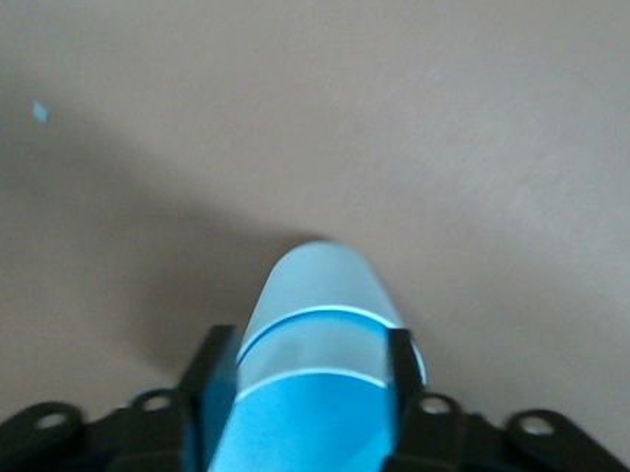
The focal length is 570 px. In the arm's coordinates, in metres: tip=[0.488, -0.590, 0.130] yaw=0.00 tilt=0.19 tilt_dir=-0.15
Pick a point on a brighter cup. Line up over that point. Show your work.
Brighter cup: at (311, 456)
Going straight down, the gripper lands at: (309, 375)
Error right in the picture: about 0.000 m
Error up in the picture: about -0.023 m
Picture right, in the arm's axes = (cos(yaw), sin(yaw)) = (cos(0.00), sin(0.00)) = (1.000, 0.000)
Picture up, in the arm's axes = (-sin(yaw), cos(yaw)) = (0.000, 1.000)
Move = error right * picture right + error up * picture up = 0.000 * (1.000, 0.000) + (-0.023) * (0.000, 1.000) = (0.000, -0.023) m
Goal = tip + move = (0.488, -0.590) + (0.000, -0.023) = (0.488, -0.613) m
Distance to move = sqrt(0.000^2 + (-0.023)^2) = 0.023 m
Lined up to begin with (within 0.02 m)? 0.023 >= 0.02, so no
